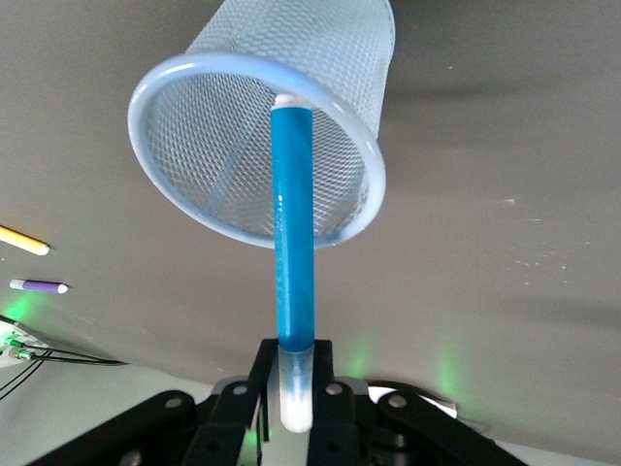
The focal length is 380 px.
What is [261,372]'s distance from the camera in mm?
132

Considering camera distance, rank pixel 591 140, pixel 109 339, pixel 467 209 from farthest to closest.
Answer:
pixel 109 339
pixel 467 209
pixel 591 140

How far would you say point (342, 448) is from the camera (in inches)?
3.34

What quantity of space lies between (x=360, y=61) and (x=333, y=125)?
0.124ft

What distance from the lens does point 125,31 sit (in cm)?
21.3

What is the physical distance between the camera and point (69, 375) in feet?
3.461

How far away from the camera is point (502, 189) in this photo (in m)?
0.238

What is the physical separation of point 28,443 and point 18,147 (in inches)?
40.47

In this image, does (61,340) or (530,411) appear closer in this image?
(530,411)

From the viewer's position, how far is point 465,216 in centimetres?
26.5

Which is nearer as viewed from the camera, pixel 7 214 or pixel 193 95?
pixel 193 95

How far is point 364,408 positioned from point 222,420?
0.143ft

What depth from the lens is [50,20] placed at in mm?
220

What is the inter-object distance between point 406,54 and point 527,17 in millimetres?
53

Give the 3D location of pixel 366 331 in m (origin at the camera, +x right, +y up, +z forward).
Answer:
(0.065, -0.120, 0.463)

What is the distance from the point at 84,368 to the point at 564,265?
1199mm

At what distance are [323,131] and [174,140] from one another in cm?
5.9

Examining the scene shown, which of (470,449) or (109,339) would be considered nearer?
(470,449)

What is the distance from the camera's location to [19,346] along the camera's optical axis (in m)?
0.999

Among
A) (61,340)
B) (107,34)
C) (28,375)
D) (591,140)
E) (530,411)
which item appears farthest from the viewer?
(28,375)

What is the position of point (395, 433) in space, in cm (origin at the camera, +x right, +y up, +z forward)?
(2.3, -5.5, 10.3)

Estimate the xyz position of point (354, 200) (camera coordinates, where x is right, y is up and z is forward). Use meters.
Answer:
(0.016, 0.013, 0.145)

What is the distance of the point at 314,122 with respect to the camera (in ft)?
0.502
